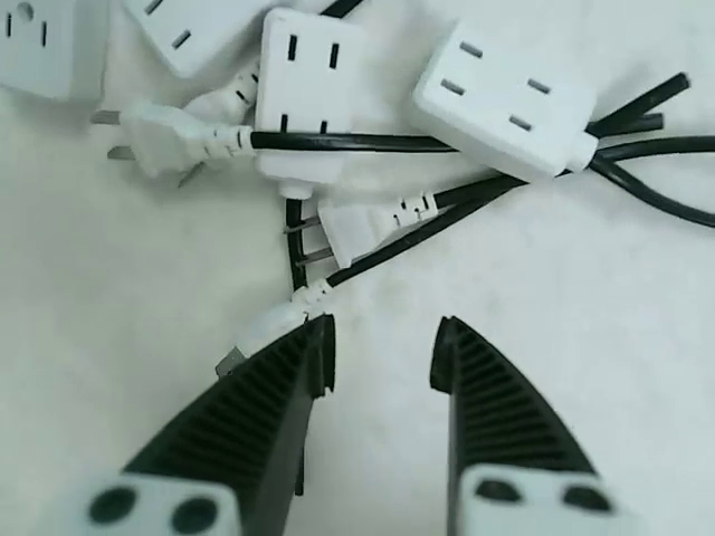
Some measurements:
How far off is the outlet block at 307,96 from whoever took this picture? Use cm. Roughly is fine. Reply in plain English.
Estimated at 15 centimeters.
Is the long plug at 168,133 more distant from the camera than 32 centimeters? Yes or no?
no
What's the depth of point 181,476 in this frame? Use cm. Roughly is fine. Reply in plain English.
Approximately 8 centimeters.
Now find how far point 604,394 is from the small plug at 268,323. Use cm. Roughly is fine. Reply in plain English.
Somewhere around 13 centimeters.
Report the depth value at the small plug at 268,323. Use cm. Roughly is fine. Reply in plain English.
Looks like 20 centimeters.
Please tell me the depth of point 279,87 as seen from the camera. Use cm. Roughly is fine. Reply in plain English.
About 15 centimeters from the camera.
Is point 555,489 located more distant from the camera compared to point 311,240? Yes or no?
no
